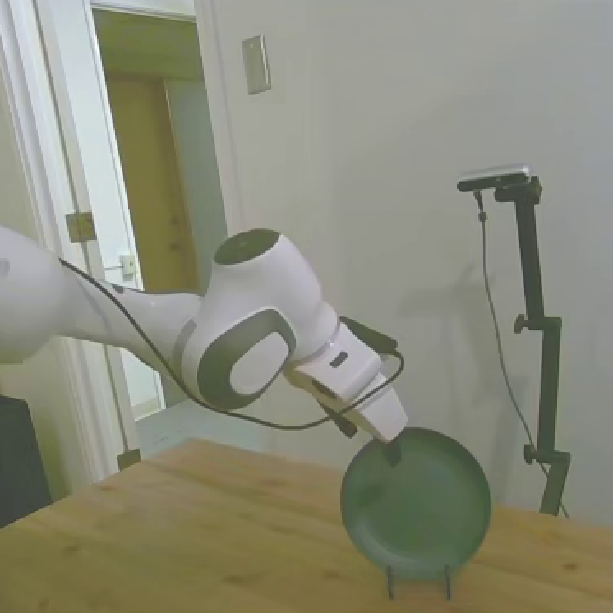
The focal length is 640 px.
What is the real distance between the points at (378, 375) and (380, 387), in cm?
1.3
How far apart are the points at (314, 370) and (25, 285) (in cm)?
31.0
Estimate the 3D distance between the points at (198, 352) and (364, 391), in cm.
18.3
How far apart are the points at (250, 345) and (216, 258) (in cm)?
9.7
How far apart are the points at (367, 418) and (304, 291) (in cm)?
14.8
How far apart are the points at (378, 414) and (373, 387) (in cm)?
3.0
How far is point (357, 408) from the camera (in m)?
0.667
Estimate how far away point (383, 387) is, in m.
0.674
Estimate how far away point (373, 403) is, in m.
0.671
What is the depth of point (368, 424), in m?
0.677
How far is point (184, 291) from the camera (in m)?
0.710
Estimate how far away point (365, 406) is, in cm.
66.9
